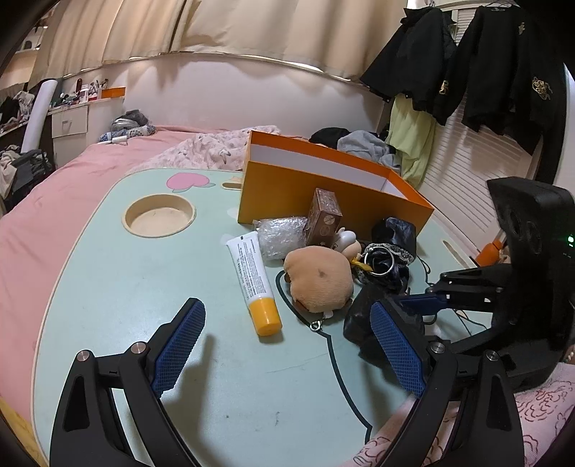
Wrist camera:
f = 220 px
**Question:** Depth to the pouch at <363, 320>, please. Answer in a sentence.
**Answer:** The depth is 13.0 centimeters.

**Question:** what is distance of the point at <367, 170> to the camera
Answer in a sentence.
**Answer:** It's 32.5 centimeters away.

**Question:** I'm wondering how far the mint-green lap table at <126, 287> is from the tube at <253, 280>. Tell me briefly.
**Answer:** Best guess: 9.3 centimeters.

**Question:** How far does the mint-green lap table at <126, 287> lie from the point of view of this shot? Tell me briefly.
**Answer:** 12.3 centimeters from the camera.

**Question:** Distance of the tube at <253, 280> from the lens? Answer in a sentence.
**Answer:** That's 14.6 centimeters.

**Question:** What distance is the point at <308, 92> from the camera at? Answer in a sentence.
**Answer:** It's roughly 118.8 centimeters from the lens.

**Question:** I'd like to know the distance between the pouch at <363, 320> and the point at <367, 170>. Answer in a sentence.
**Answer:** The distance is about 26.8 centimeters.

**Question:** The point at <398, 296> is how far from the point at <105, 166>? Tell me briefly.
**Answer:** roughly 106.6 centimeters

